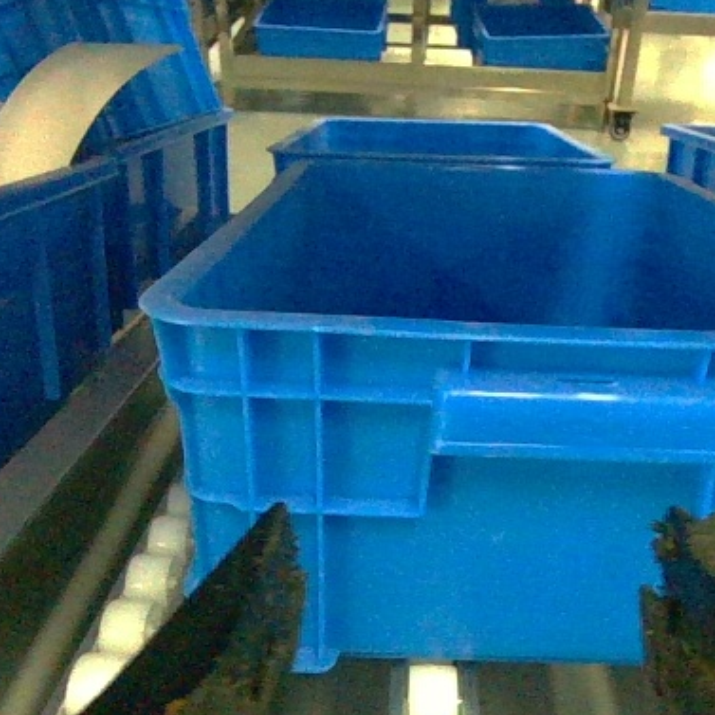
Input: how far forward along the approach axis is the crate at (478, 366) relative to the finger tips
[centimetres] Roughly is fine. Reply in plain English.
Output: About 16 cm, forward only.
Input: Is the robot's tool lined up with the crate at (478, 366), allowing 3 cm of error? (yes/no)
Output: no
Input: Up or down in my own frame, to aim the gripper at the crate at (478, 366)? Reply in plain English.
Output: It's down in the gripper's frame.
